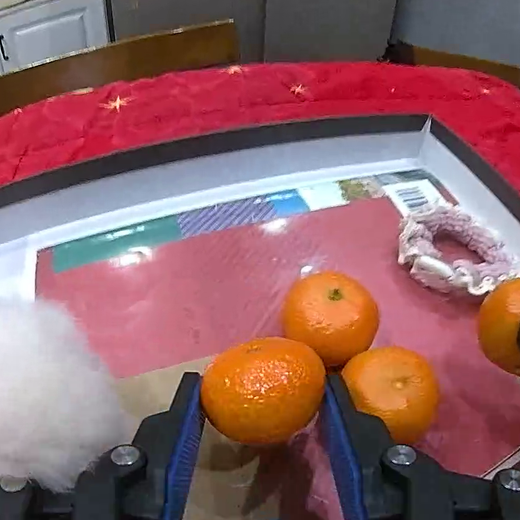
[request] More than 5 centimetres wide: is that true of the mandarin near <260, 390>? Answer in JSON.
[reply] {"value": false}
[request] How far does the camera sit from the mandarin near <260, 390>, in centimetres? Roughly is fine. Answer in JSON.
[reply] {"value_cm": 10}
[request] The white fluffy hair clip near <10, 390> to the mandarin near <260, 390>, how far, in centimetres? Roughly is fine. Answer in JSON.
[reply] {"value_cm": 6}
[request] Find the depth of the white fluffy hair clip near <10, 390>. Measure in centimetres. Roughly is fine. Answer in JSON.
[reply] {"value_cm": 6}
